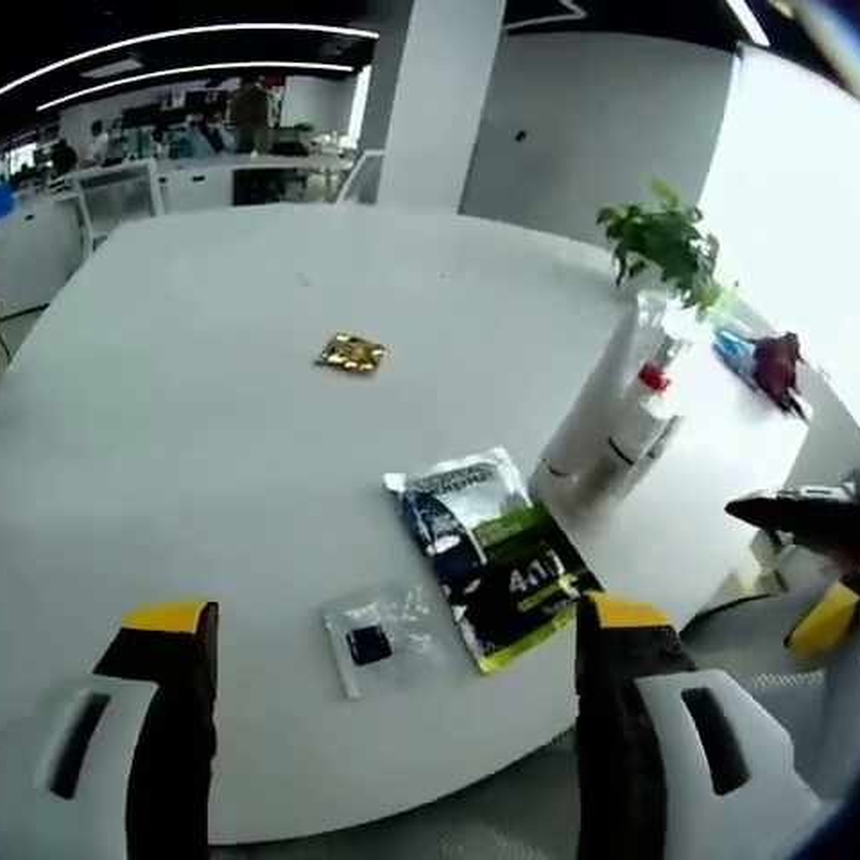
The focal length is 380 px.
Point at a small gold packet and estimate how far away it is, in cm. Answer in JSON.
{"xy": [350, 353], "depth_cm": 40.0}
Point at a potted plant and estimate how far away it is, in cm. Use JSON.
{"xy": [660, 237], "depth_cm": 67.8}
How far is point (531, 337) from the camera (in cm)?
51.2
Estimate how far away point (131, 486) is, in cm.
24.3
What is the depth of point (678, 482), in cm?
34.3
